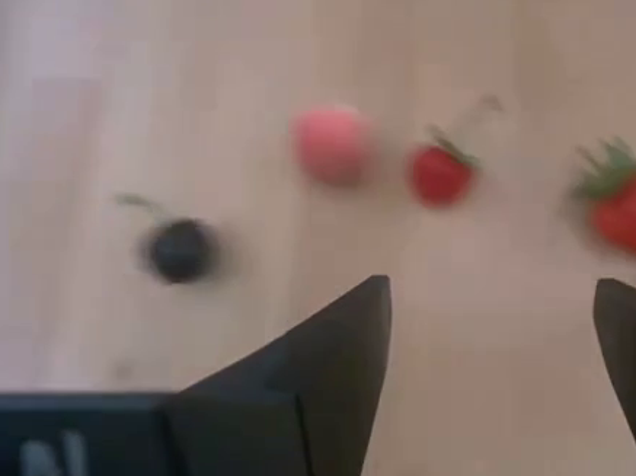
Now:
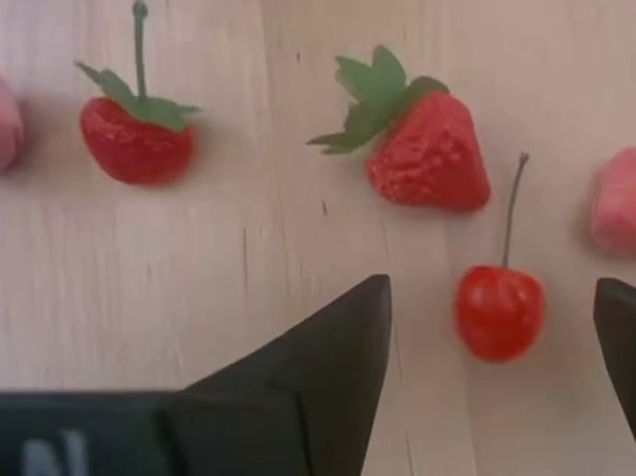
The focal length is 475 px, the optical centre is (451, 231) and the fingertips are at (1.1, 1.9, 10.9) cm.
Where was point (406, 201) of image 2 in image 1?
[619, 239]
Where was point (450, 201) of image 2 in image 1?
out of view
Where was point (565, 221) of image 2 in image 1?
out of view
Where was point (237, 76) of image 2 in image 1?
[501, 141]
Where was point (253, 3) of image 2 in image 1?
[517, 95]
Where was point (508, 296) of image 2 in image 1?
out of view
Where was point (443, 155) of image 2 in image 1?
out of view
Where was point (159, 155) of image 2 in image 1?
[459, 186]
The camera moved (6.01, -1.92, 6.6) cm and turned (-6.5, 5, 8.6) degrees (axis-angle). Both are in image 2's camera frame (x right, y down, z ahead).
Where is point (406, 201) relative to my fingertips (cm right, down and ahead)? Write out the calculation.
In image 1: (619, 239)
Lens distortion: small
With the camera's turn undone = (619, 239) rotated by (6.5, -5, -8.6) degrees = (570, 164)
Shift in x = 570 - 406 = 164 px
Pixels from centre = 570 - 451 = 119 px
Depth = (focal length * move right - pixels from centre * move ahead) / shift = (475 * 6.01 - 119 * 6.6) / 164 = (2854.75 - 785.4) / 164 = 2069.35 / 164 = 12.6 cm
Right of the camera = (x - centre x) * depth / focal length = (406 - 451) * 12.6 / 475 = -1.2 cm
Down from the camera = (y - centre y) * depth / focal length = (201 - 231) * 12.6 / 475 = -0.8 cm
From the fingertips = (right, down, depth) - fingertips = (-1.2, -0.8, 12.6) - (1.1, 1.9, 10.9) = (-2.3, -2.7, 1.7) cm
Between the fingers? no
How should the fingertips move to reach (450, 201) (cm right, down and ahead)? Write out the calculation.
In image 1: out of view, so can't triangulate
Estimated depth ≈ 12.6 cm
Right of the camera = (x - centre x) * depth / focal length = (450 - 451) * 12.6 / 475 = 0.0 cm
Down from the camera = (y - centre y) * depth / focal length = (201 - 231) * 12.6 / 475 = -0.8 cm
From the fingertips = (right, down, depth) - fingertips = (0.0, -0.8, 12.6) - (1.1, 1.9, 10.9) = (-1.1, -2.7, 1.7) cm
Between the fingers? no
